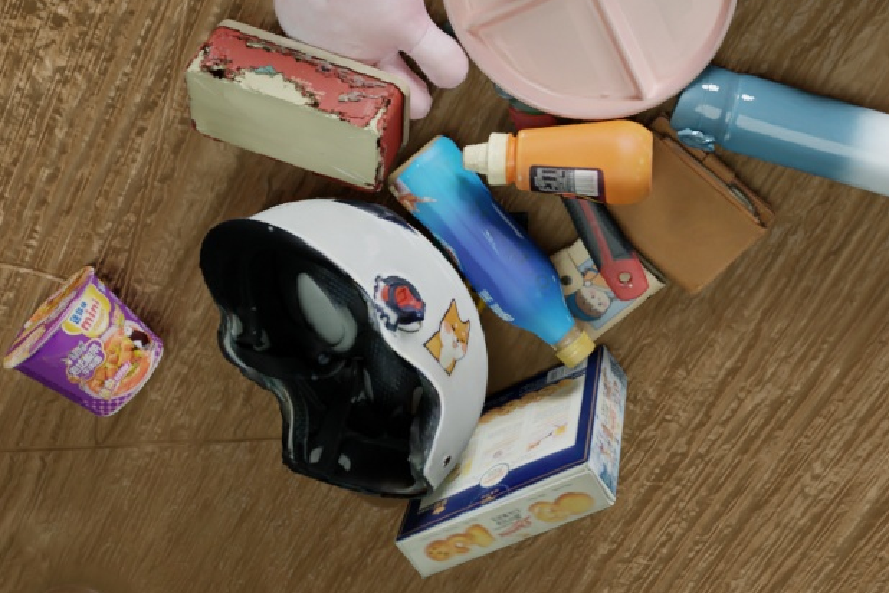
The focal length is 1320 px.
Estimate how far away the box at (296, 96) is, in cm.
104.5
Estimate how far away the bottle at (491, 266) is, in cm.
108.7
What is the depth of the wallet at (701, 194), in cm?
108.9
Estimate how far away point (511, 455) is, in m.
1.086
